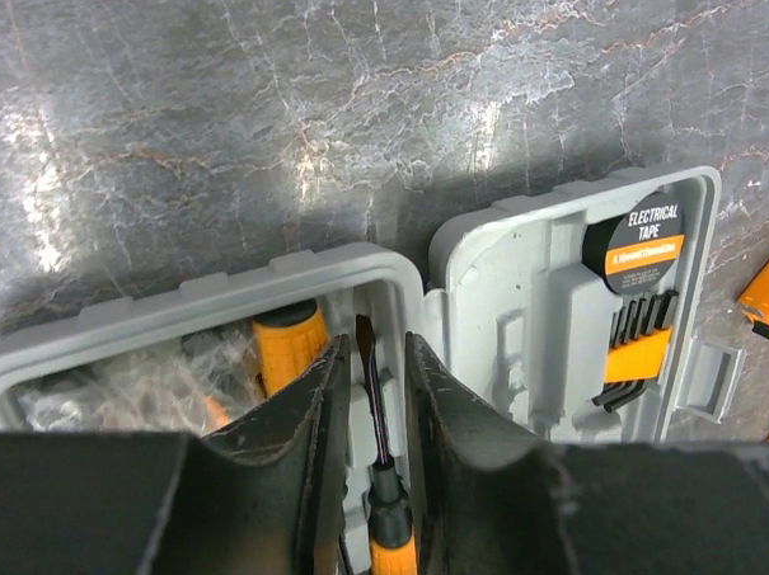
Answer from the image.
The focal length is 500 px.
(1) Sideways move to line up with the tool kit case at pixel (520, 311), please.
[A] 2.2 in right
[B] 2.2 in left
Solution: A
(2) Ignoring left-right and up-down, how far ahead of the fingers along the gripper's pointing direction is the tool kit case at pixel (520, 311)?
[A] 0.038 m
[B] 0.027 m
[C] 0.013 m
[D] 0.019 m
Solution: A
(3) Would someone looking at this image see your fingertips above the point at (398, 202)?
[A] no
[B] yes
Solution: A
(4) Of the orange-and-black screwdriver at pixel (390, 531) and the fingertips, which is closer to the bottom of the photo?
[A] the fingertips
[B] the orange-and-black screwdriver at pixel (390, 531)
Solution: B
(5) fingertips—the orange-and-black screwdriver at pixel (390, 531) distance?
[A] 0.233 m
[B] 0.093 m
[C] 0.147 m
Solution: B
